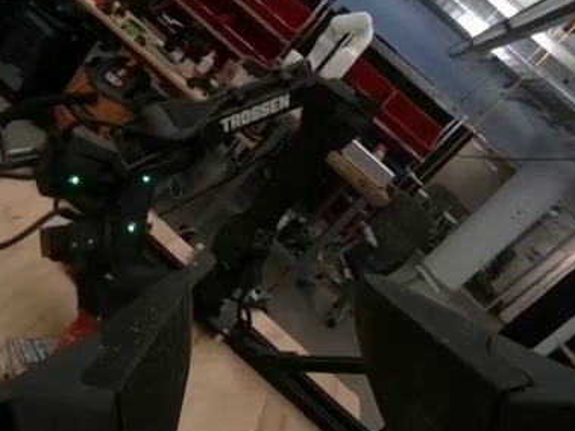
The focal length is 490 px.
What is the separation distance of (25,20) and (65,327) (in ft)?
8.864

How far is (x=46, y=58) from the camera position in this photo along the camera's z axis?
2691mm

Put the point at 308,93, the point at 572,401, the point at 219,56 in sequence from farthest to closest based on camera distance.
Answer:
the point at 219,56, the point at 308,93, the point at 572,401

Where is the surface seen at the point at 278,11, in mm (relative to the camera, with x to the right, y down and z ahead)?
(-88, -1752, 4201)

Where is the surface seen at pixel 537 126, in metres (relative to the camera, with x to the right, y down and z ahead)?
(2.380, -0.854, 4.965)

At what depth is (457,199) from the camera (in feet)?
16.787

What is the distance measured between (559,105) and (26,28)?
4.612m

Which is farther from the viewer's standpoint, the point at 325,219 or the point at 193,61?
the point at 325,219

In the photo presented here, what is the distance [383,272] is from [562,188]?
2.280 meters

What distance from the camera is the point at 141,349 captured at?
67mm

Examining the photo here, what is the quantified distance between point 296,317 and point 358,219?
87.7cm

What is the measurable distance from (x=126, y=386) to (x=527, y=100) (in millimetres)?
5482

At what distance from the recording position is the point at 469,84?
4.909 meters

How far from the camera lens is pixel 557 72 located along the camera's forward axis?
4582mm

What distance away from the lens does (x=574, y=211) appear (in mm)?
5076

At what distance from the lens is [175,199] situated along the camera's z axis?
3.308 metres

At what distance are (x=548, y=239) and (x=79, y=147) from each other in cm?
543.0

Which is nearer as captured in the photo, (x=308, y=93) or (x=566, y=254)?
(x=308, y=93)

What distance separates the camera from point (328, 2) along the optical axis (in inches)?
170.04

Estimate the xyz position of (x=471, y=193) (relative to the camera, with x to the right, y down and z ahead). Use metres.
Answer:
(1.802, -0.220, 5.097)

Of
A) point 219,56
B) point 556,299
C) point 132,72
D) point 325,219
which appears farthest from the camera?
point 325,219

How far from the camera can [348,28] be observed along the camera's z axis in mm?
2560

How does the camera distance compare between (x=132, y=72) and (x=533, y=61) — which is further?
(x=533, y=61)
